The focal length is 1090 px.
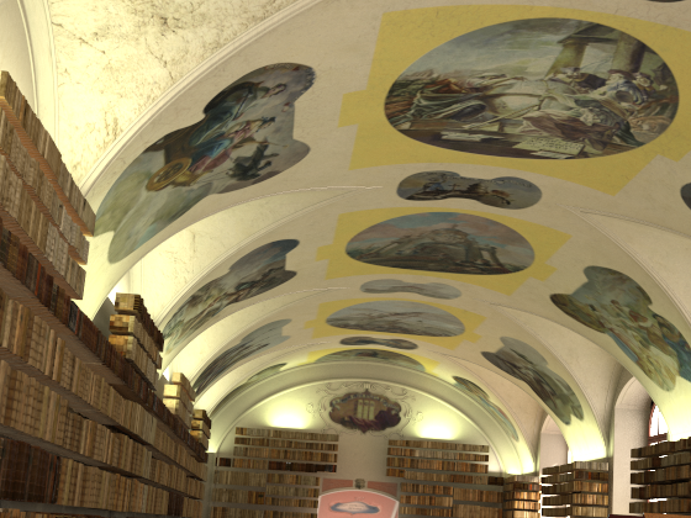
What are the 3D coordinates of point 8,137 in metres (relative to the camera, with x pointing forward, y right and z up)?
(8.13, -2.44, 0.88)

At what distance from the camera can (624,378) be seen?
26.9 m

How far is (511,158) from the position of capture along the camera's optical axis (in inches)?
660

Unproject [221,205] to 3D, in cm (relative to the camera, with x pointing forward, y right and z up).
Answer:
(1622, -181, 78)

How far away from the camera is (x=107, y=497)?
14277mm

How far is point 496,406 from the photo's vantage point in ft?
118

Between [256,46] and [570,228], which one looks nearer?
[256,46]

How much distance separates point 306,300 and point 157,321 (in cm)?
714

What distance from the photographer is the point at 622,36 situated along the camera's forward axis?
1246cm

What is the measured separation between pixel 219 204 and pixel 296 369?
70.7 ft

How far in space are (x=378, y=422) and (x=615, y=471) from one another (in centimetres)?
1137

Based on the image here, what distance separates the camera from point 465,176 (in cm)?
1780

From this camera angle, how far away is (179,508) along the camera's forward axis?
2496 cm

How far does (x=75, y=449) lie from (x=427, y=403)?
2632cm

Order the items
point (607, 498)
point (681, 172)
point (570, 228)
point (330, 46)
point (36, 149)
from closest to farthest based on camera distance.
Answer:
point (36, 149)
point (330, 46)
point (681, 172)
point (570, 228)
point (607, 498)

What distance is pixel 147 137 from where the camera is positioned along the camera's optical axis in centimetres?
1214

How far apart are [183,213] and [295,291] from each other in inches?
380

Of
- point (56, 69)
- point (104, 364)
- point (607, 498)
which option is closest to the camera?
point (56, 69)

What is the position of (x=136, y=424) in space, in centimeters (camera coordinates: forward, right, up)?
(1639, -310, -247)

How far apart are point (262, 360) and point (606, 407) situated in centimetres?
1128

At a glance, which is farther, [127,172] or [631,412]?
[631,412]

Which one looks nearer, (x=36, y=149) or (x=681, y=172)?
(x=36, y=149)

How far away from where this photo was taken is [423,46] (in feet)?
42.1
